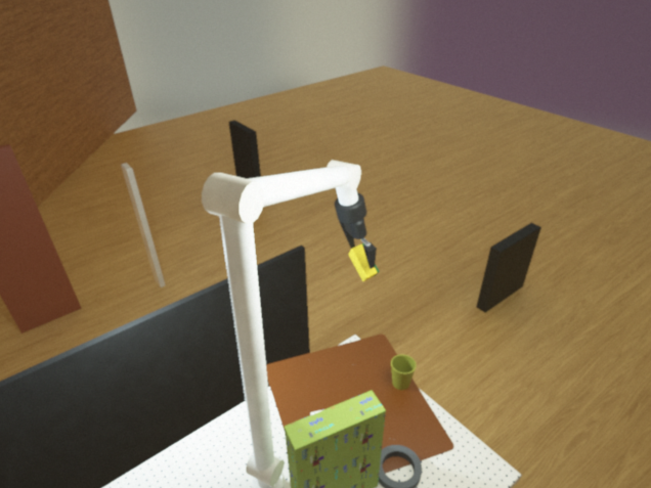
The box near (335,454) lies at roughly ninety-two centimetres from the camera.
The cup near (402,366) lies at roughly one hundred thirty-two centimetres from the camera.
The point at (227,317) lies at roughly one hundred forty-eight centimetres from the camera.
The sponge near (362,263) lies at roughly one hundred twenty-five centimetres from the camera.
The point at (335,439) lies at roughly eighty-nine centimetres from the camera.
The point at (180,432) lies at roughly one hundred fifty-seven centimetres from the camera.
